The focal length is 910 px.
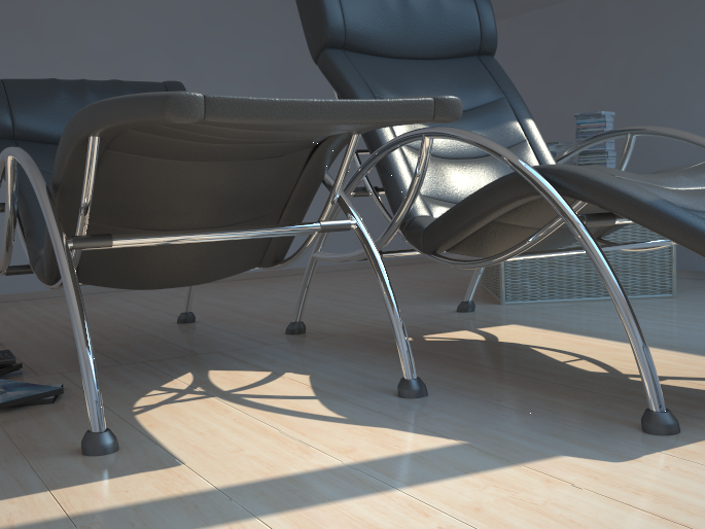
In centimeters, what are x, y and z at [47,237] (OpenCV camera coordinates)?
(-77, -7, 233)

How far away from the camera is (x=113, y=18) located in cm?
507

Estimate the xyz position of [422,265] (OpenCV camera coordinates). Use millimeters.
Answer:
(459, 4, 5970)

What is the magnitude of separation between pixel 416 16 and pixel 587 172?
1.38 meters

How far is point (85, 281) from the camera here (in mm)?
2499

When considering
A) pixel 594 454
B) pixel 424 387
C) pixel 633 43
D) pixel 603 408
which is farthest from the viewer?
pixel 633 43

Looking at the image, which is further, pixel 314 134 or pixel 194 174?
pixel 194 174

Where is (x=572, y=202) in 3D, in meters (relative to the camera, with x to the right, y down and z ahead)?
(0.55, -0.16, 2.29)

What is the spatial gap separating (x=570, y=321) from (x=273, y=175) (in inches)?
56.1

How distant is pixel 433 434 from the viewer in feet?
6.16

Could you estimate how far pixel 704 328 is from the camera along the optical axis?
9.85 ft

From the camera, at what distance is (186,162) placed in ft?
7.17

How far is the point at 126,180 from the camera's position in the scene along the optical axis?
7.24 ft

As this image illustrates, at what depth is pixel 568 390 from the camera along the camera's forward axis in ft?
7.26

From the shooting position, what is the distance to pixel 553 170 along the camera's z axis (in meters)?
2.10

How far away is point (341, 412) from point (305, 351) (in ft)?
2.75

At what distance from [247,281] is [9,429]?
3.31m

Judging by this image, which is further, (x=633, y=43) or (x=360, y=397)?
(x=633, y=43)

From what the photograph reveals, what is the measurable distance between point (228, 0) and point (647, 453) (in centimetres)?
435

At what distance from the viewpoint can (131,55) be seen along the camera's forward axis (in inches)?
202

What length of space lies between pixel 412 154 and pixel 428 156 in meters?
0.36

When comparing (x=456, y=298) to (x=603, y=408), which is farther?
(x=456, y=298)

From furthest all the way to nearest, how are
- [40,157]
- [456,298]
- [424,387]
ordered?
[456,298]
[40,157]
[424,387]
